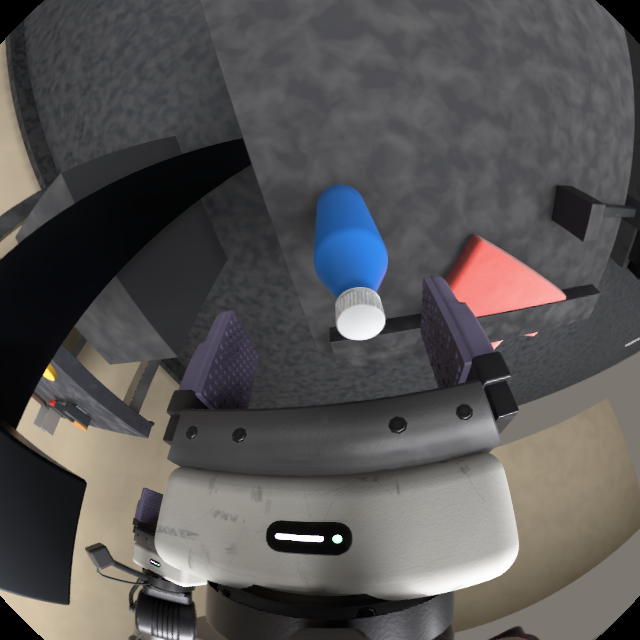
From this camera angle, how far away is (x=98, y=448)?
797 millimetres

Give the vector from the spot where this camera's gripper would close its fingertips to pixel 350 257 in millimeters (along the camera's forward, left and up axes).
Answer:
(51, -17, 47)

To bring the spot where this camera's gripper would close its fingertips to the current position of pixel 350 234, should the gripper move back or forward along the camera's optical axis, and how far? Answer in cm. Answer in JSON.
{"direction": "forward", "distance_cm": 6.0}

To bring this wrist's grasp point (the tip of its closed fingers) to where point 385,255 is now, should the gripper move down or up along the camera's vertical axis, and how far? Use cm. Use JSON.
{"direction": "up", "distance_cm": 5.5}

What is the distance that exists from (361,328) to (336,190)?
0.681 ft

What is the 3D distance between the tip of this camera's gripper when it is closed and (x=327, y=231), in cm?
10.7

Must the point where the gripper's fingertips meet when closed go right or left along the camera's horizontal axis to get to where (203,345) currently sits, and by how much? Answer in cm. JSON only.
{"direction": "left", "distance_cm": 6.0}

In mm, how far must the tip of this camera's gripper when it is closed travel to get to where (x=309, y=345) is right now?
1271

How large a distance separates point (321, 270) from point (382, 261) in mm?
50

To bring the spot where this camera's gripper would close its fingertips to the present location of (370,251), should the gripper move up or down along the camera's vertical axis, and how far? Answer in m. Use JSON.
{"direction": "up", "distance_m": 0.053}

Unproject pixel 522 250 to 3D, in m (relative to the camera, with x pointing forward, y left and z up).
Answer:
(0.360, -0.381, 0.131)

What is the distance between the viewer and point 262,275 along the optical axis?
1.08 meters

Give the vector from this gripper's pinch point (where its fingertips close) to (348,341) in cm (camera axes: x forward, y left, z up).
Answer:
(34.0, -4.7, -3.9)

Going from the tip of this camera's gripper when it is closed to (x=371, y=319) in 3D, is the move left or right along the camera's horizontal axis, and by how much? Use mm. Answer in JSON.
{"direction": "right", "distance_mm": 27}

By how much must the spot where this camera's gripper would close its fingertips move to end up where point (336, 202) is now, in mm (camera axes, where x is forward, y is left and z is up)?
(120, -12, 126)

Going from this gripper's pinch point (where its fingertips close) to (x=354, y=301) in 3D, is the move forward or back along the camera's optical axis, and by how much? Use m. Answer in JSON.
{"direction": "forward", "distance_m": 0.023}

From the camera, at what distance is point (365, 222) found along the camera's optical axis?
0.692 feet

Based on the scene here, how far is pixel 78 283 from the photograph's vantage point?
17.0 cm

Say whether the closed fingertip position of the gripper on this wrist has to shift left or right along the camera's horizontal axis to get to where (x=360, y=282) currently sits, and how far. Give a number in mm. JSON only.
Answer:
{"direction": "right", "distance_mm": 22}
